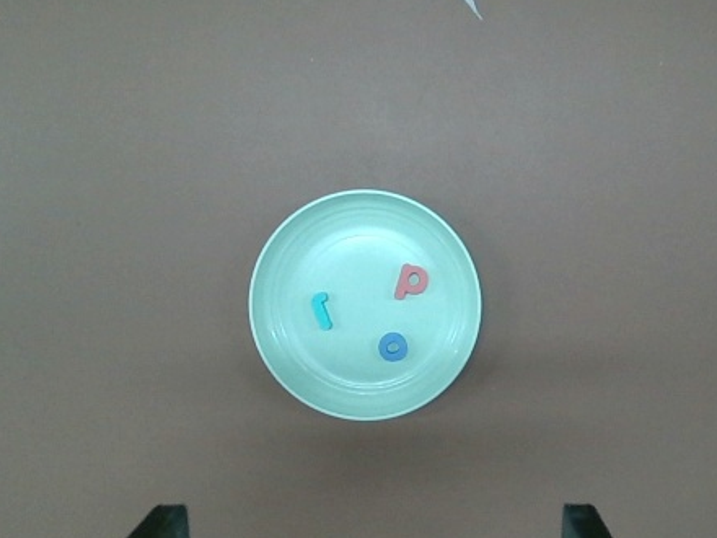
What's the range from the camera to the point at column 577, row 64? Use cm. Approximately 53.1 cm
What's the range from the camera to the brown table located at column 87, row 126? Use cm. Approximately 57.4 cm
What's the range from the camera to the round pale green plate located at column 276, row 354? Use cm. Approximately 55.2 cm
What's the range from the camera to the teal hooked letter located at column 323, row 310? Use cm. Approximately 55.7 cm
What's the range from the camera to the pinkish-red letter located at column 413, row 281? Use cm. Approximately 55.2 cm
What's the range from the camera to the point at column 549, row 437? Use cm. Approximately 55.5 cm
